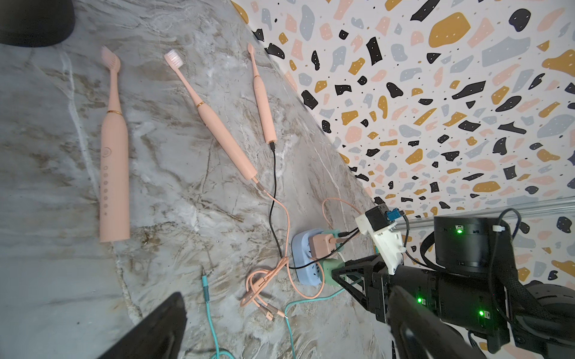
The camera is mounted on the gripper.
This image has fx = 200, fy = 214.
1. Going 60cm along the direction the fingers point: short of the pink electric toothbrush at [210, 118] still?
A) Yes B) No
B)
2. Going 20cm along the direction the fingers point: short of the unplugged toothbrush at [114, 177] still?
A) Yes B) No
B)
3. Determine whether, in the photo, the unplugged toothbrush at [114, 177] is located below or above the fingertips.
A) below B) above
B)
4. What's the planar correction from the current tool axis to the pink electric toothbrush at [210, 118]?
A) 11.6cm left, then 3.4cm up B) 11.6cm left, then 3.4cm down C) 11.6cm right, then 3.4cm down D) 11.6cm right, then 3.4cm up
A)
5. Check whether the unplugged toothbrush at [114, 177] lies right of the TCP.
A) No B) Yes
A)
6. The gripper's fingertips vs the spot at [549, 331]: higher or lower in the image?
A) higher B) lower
A)
